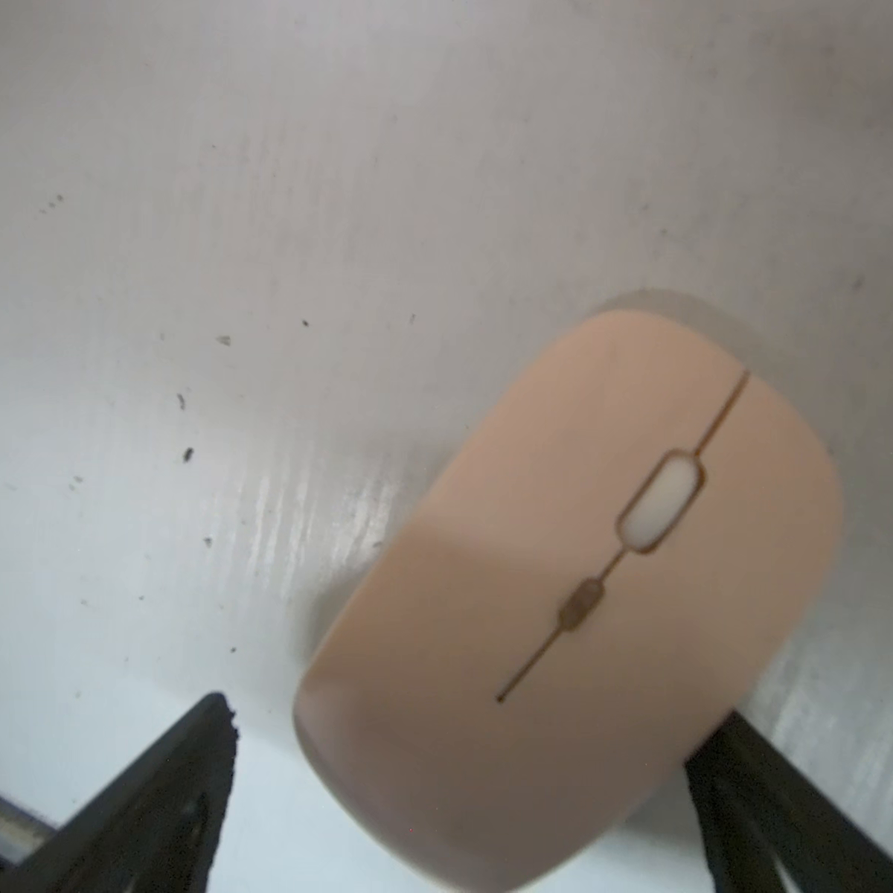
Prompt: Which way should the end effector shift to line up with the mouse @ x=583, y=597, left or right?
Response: right

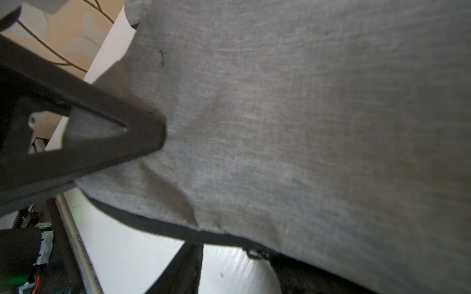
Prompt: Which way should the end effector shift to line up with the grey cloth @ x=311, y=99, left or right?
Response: right

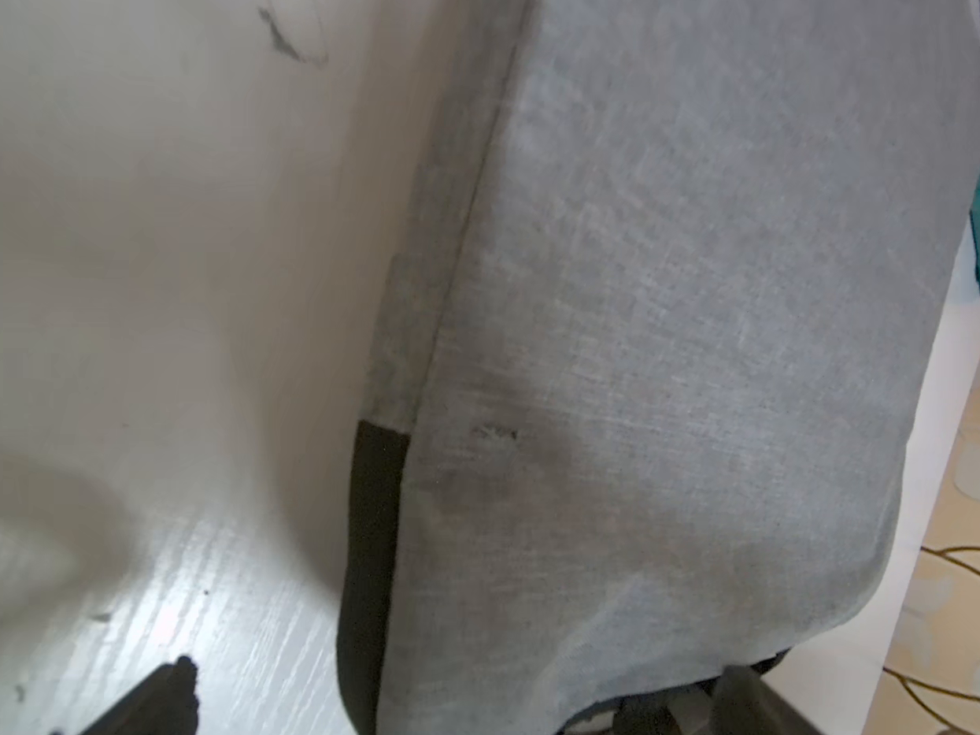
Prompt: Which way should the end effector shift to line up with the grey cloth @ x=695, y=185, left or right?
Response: right

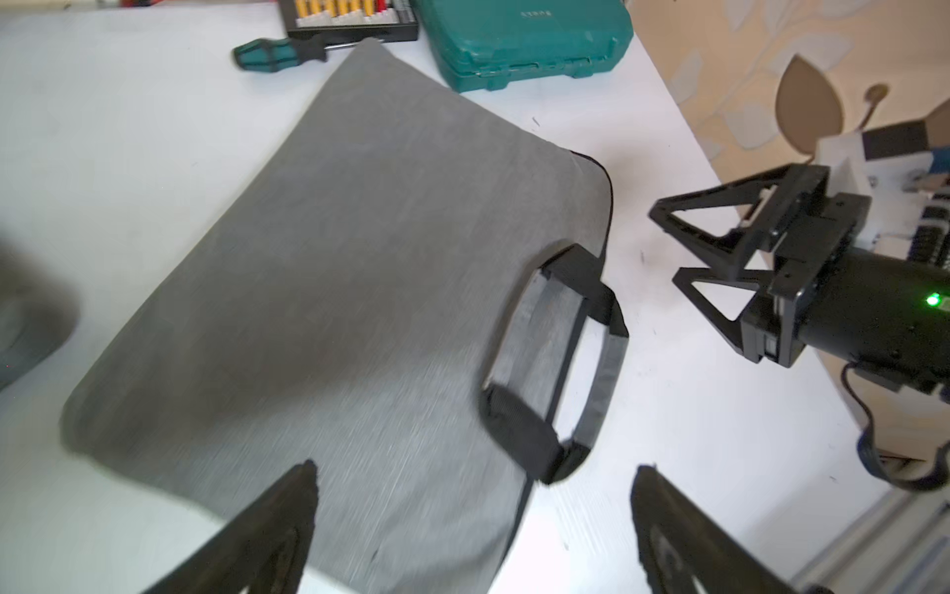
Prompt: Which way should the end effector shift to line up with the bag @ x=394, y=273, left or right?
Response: left

